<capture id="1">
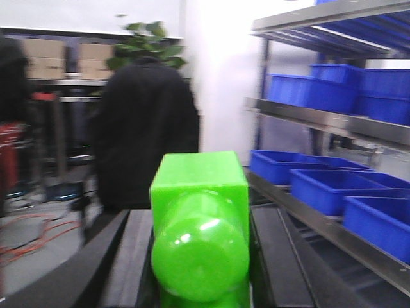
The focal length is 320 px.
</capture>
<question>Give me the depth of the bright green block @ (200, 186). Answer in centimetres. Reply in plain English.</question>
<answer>The camera is 9.2 centimeters from the bright green block @ (200, 186).</answer>
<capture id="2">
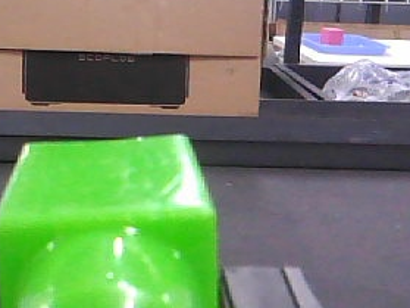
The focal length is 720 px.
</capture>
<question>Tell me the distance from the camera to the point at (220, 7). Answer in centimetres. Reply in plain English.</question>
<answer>102.0 centimeters or so.</answer>
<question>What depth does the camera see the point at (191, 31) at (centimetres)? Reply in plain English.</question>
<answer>Roughly 102.0 centimeters from the viewpoint.</answer>
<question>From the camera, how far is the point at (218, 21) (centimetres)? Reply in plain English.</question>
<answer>The camera is 102.4 centimeters from the point at (218, 21).</answer>
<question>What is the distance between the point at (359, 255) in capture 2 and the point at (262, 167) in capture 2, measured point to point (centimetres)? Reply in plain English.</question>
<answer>About 28.5 centimeters.</answer>
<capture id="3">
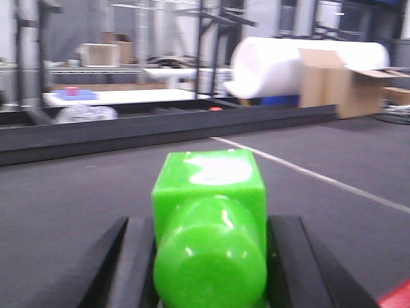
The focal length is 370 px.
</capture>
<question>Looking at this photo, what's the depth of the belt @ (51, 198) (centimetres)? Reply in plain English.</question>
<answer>Depth: 78.9 centimeters.</answer>
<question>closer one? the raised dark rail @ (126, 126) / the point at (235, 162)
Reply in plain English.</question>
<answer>The point at (235, 162) is closer.</answer>
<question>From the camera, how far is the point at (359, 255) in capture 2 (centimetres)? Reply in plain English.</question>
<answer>Looks like 81.0 centimeters.</answer>
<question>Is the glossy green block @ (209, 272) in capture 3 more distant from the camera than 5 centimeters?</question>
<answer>Yes</answer>
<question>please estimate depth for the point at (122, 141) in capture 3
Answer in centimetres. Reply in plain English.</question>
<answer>Somewhere near 113.3 centimeters.</answer>
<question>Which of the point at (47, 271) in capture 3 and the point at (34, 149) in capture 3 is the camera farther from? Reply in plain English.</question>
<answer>The point at (34, 149) in capture 3 sits farther back.</answer>
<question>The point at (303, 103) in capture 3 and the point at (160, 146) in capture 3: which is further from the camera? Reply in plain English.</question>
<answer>My answer is the point at (303, 103) in capture 3.</answer>
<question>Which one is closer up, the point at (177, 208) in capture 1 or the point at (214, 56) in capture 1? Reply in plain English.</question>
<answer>The nearer one is the point at (177, 208) in capture 1.</answer>
